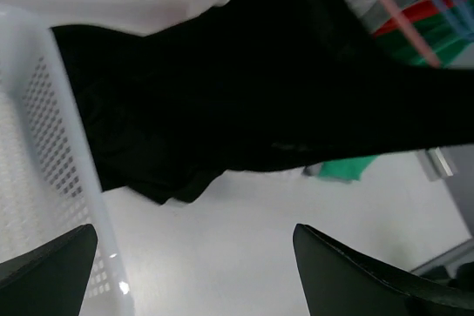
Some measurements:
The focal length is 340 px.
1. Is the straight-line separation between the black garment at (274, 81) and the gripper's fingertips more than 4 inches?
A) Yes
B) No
A
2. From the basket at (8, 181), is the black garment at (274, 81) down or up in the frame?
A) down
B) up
B
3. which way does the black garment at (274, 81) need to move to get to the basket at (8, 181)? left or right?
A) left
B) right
A
